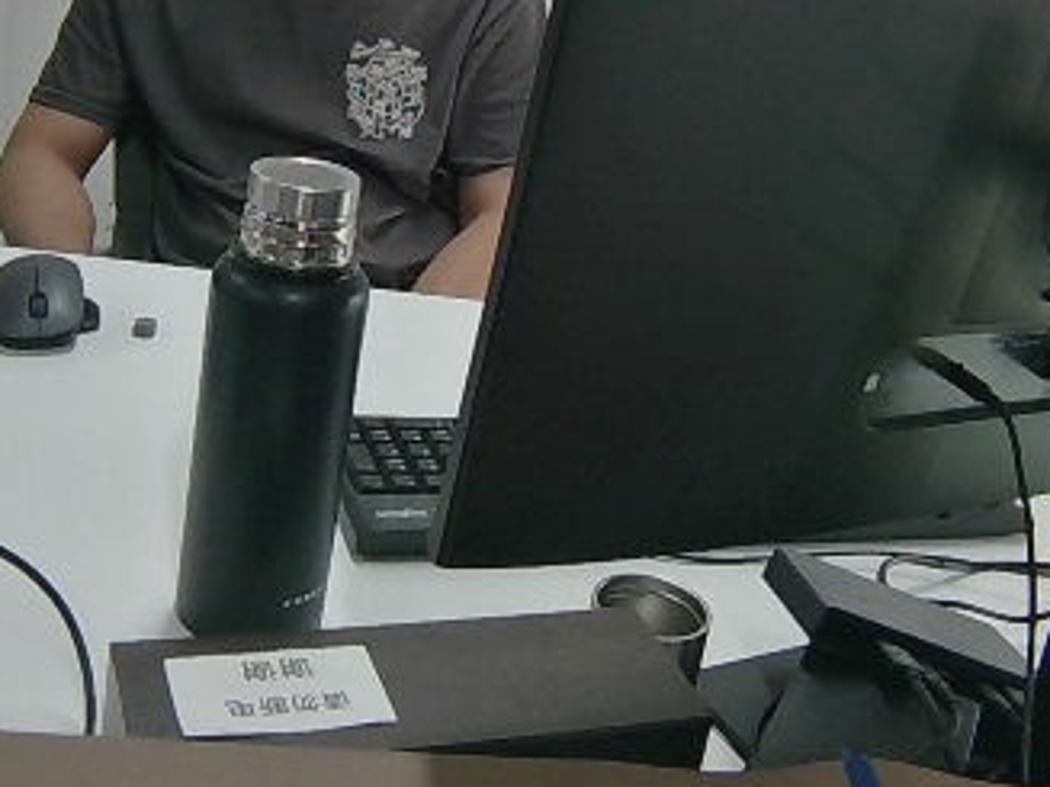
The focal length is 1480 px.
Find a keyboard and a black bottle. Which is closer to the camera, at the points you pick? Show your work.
Keyboard: at (399, 457), depth ≈ 86.4 cm
Black bottle: at (284, 287), depth ≈ 64.1 cm
Compare the depths: 64.1 < 86.4
Closer to the camera: black bottle
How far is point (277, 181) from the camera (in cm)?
63.9
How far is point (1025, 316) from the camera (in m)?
0.627
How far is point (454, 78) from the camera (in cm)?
147.4
